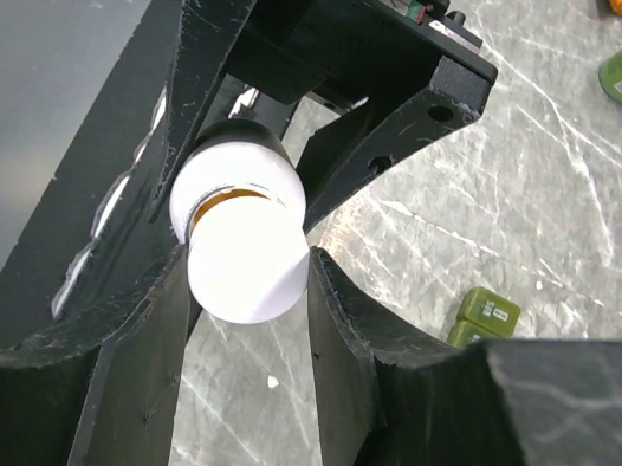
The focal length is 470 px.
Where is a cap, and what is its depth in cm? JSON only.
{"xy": [247, 246], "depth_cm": 14.1}
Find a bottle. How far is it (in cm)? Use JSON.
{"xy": [617, 71], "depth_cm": 42.7}
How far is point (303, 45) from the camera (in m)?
0.17
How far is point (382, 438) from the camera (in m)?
0.06
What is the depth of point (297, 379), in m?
0.36
